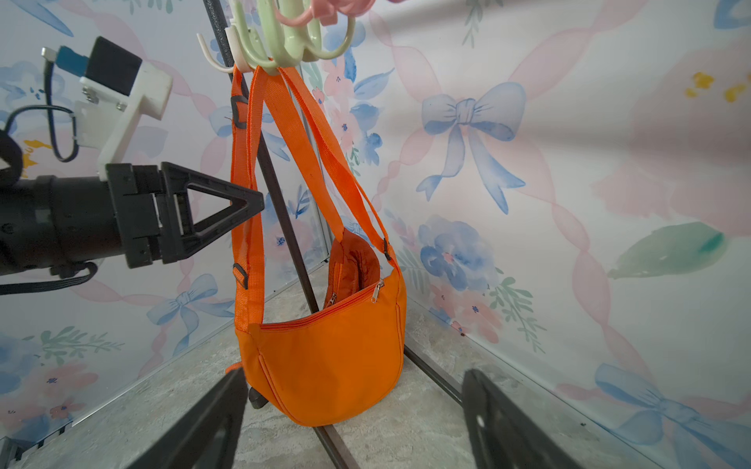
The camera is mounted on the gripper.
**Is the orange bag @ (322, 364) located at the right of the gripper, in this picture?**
No

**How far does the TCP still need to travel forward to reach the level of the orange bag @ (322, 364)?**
0.216 metres along the approach axis.

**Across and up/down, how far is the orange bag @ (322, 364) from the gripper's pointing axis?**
Move 0.059 metres left and 0.258 metres down.

